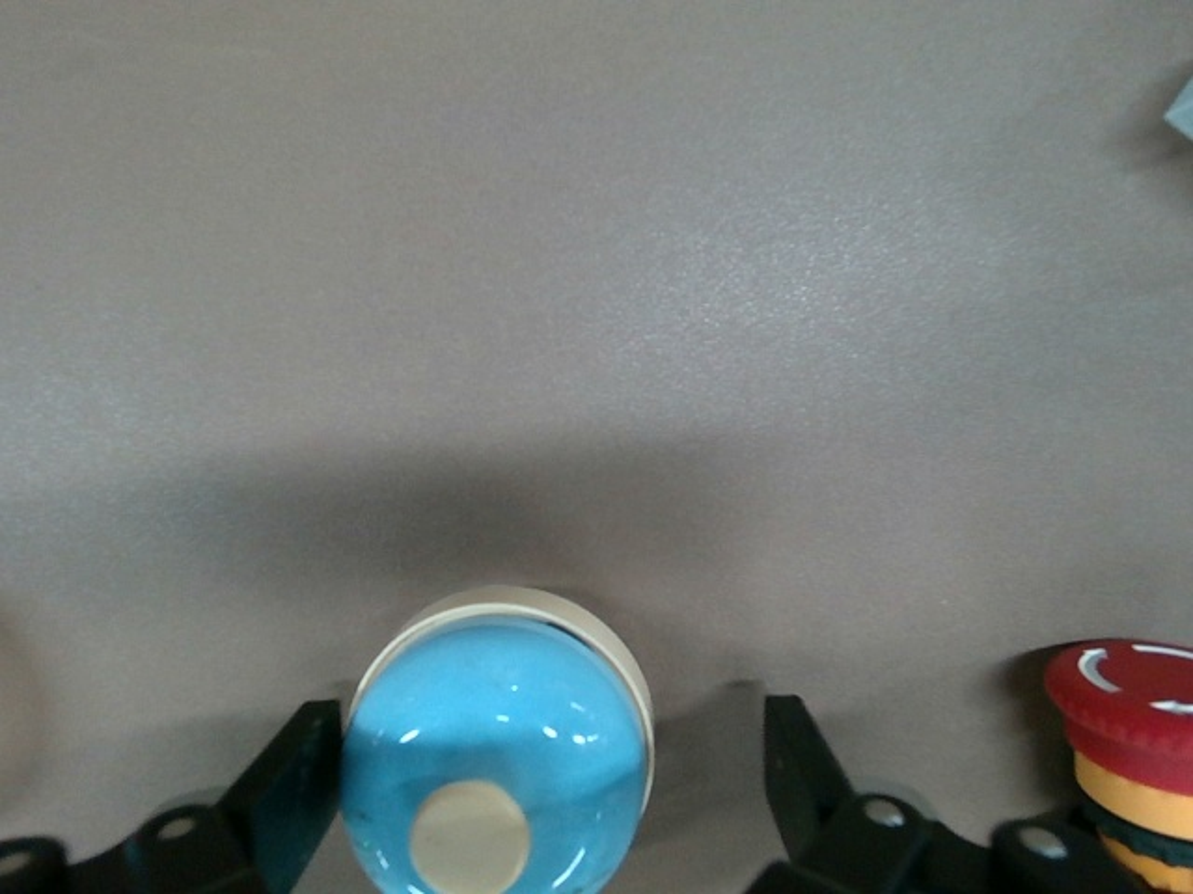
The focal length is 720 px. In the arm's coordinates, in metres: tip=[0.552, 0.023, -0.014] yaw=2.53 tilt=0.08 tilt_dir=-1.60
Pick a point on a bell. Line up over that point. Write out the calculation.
Bell: pixel (498, 747)
Going straight down, the gripper lands at: (553, 712)
Error right in the picture ≈ -0.004 m
Error up in the picture ≈ 0.013 m, ignoring height (the point only appears below the landing spot because of the viewpoint)
Picture right, in the arm's axes = (cos(yaw), sin(yaw)) = (cos(2.53), sin(2.53)) = (-0.819, 0.574)
Picture up, in the arm's axes = (-sin(yaw), cos(yaw)) = (-0.574, -0.819)
Move = error right · picture right + error up · picture up = -0.004 · (-0.819, 0.574) + 0.013 · (-0.574, -0.819) = (-0.004, -0.013) m
New position = tip + move = (0.552, 0.023) + (-0.004, -0.013) = (0.548, 0.010) m
Distance to move = √((-0.004)² + (-0.013)²) = 0.014 m
Lined up to begin with (within 0.02 m)? 0.014 < 0.02, so yes
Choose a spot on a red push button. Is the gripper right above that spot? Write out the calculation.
Red push button: pixel (1128, 736)
Going straight down, the gripper lands at: (553, 712)
Error right in the picture ≈ 0.105 m
Error up in the picture ≈ 0.010 m, ignoring height (the point only appears below the landing spot because of the viewpoint)
Picture right, in the arm's axes = (cos(yaw), sin(yaw)) = (cos(2.53), sin(2.53)) = (-0.819, 0.574)
Picture up, in the arm's axes = (-sin(yaw), cos(yaw)) = (-0.574, -0.819)
Move = error right · picture right + error up · picture up = 0.105 · (-0.819, 0.574) + 0.010 · (-0.574, -0.819) = (-0.092, 0.052) m
New position = tip + move = (0.552, 0.023) + (-0.092, 0.052) = (0.460, 0.075) m
Distance to move = √((-0.092)² + 0.052²) = 0.106 m
Lined up (within 0.02 m)? 0.106 ≥ 0.02, so no
